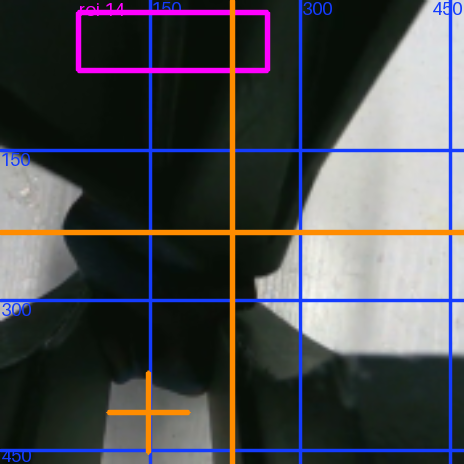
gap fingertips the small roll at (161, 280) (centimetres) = 5.2
